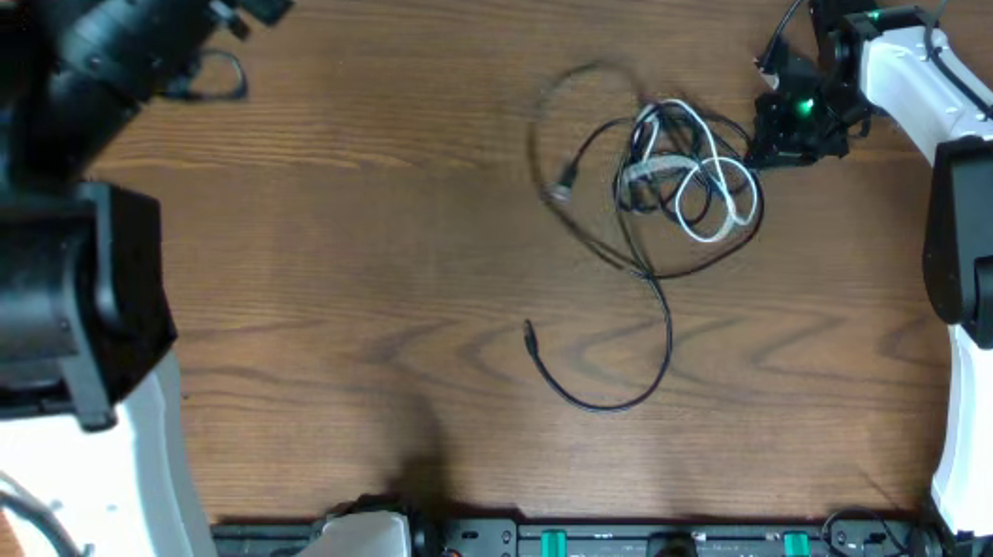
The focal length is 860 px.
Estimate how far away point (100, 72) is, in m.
0.313
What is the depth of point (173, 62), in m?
0.334
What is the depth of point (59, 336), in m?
0.292
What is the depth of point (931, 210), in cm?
58.2
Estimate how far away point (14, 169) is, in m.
0.278
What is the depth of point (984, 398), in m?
0.603
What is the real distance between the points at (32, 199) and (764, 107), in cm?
68.4
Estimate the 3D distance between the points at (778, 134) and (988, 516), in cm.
39.4
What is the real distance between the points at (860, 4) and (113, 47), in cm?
65.9
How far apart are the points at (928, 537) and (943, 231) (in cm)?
28.5
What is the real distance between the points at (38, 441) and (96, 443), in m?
0.020
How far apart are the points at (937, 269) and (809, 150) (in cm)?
30.6
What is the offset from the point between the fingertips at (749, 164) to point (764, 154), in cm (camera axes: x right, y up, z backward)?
-0.1, 0.3, 9.6
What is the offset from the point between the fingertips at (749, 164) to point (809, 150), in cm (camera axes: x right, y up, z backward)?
4.5, 0.7, 9.3
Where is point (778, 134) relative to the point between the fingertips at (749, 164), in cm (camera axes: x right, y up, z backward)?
1.0, 2.3, 10.5
